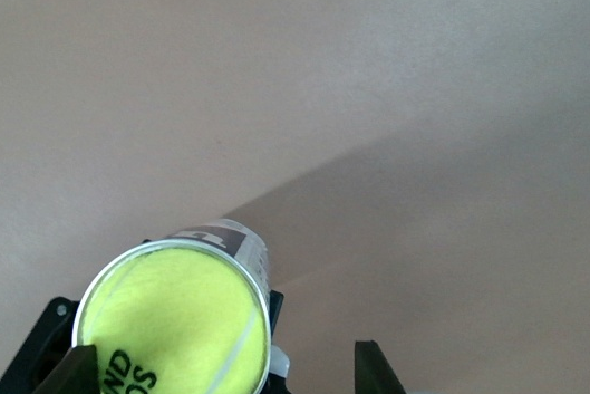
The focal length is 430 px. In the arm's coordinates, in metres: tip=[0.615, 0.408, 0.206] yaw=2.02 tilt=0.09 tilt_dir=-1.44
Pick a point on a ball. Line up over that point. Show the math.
Ball: pixel (177, 347)
Where the gripper would land: (228, 349)
Gap right in the image ≈ -0.016 m
Gap up in the image ≈ 0.009 m
Image right, in the arm's axes = (cos(yaw), sin(yaw)) = (cos(2.02), sin(2.02)) = (-0.434, 0.901)
Image up, in the arm's axes = (-sin(yaw), cos(yaw)) = (-0.901, -0.434)
Move = gap right × image right + gap up × image up = -0.016 × (-0.434, 0.901) + 0.009 × (-0.901, -0.434) = (-0.001, -0.018) m
Goal = tip + move = (0.615, 0.408) + (-0.001, -0.018) = (0.614, 0.390) m
Length of the move = √((-0.001)² + (-0.018)²) = 0.018 m
Lined up already (within 0.02 m)? 0.018 < 0.02, so yes
